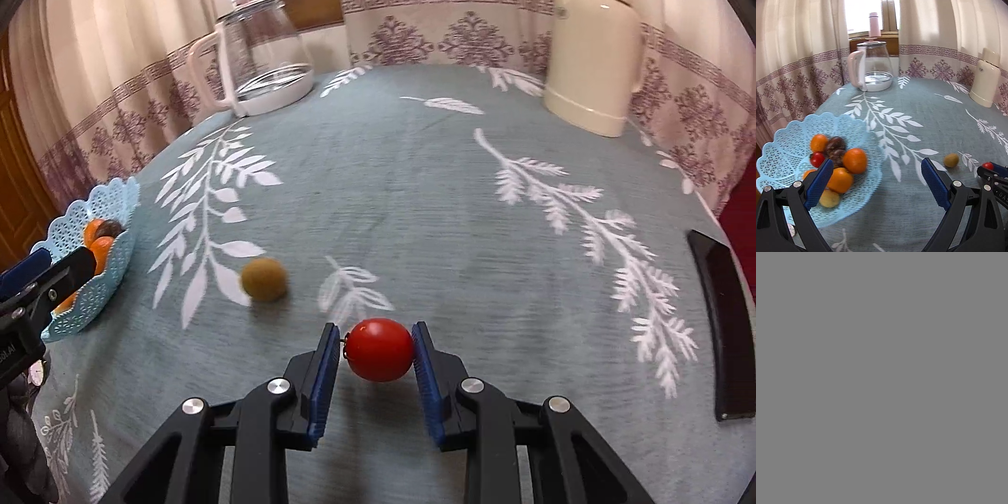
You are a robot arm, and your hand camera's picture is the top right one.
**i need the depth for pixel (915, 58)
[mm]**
Its depth is about 538 mm.

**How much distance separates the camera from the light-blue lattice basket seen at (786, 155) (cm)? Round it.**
Estimated at 17 cm.

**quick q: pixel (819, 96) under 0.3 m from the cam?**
no

